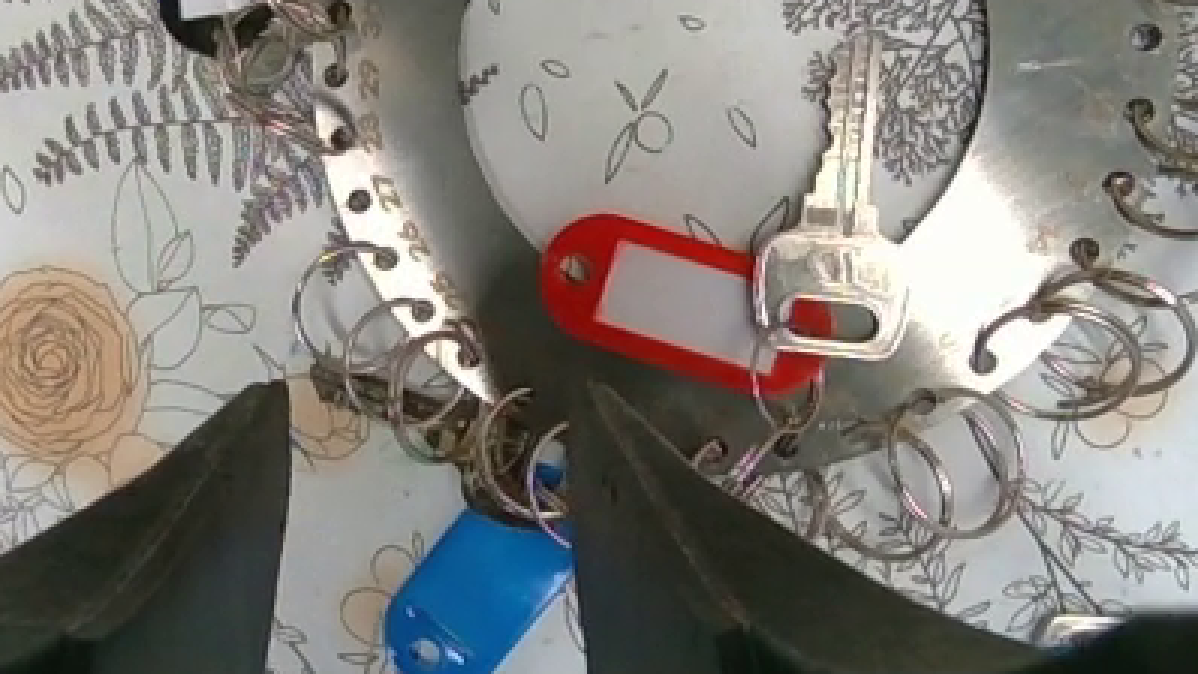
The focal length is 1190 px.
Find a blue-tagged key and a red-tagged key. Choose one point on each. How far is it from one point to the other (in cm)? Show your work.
Blue-tagged key: pixel (489, 576), depth: about 21.1 cm
Red-tagged key: pixel (645, 290), depth: about 20.1 cm
Difference across the image: about 5.7 cm
Depth difference = 21.1 - 20.1 = 1.0 cm
Total distance = sqrt(difference across the image^2 + depth difference^2) = sqrt(5.7^2 + 1.0^2) = 5.8 cm
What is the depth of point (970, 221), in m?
0.189
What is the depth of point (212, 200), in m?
0.225
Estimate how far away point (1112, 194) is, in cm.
18.3
